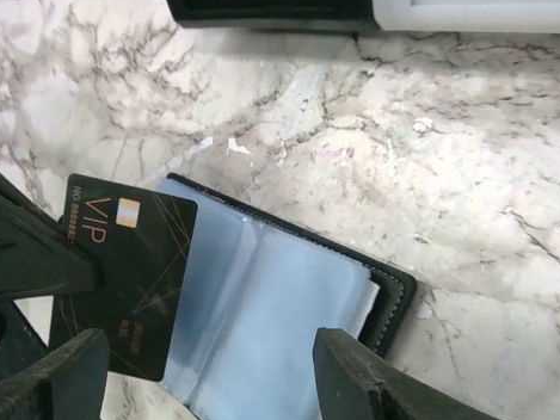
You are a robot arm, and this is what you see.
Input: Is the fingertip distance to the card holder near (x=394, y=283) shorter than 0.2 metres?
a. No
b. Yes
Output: b. Yes
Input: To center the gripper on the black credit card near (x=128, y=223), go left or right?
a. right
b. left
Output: b. left
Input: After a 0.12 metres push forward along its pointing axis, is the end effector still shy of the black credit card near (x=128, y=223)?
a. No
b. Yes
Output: a. No
